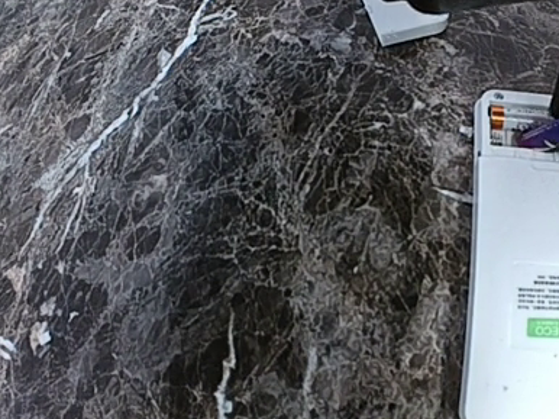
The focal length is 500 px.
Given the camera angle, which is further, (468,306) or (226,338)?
(226,338)

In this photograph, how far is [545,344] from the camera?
0.478 feet

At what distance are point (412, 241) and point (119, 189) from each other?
137mm

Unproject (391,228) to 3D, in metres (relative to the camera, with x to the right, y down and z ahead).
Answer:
(0.044, 0.007, 0.193)

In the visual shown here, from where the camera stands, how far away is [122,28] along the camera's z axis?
27.6cm

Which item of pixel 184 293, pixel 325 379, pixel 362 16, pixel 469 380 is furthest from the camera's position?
pixel 362 16

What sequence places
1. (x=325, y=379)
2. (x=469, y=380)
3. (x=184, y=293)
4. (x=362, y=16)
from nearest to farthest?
1. (x=469, y=380)
2. (x=325, y=379)
3. (x=184, y=293)
4. (x=362, y=16)

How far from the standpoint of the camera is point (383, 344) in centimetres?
17.7

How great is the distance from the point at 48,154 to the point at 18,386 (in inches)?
4.78

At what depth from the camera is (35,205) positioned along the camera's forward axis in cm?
24.1

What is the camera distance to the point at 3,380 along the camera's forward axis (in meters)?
0.208

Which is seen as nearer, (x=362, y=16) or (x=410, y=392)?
(x=410, y=392)

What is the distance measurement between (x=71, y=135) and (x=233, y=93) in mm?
94

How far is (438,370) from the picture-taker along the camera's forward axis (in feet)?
0.552

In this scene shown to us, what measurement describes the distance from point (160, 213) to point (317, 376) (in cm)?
10.0

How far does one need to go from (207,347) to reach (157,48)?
0.537 ft

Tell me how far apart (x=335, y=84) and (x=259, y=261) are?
0.292 ft

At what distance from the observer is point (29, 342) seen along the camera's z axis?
0.212m

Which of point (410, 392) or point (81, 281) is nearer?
point (410, 392)

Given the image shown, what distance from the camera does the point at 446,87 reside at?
211mm

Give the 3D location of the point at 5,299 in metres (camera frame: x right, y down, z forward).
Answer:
(-0.140, 0.044, 0.224)

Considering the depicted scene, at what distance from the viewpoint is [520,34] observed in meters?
0.213

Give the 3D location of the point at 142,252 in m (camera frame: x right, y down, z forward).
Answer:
(-0.061, 0.019, 0.215)
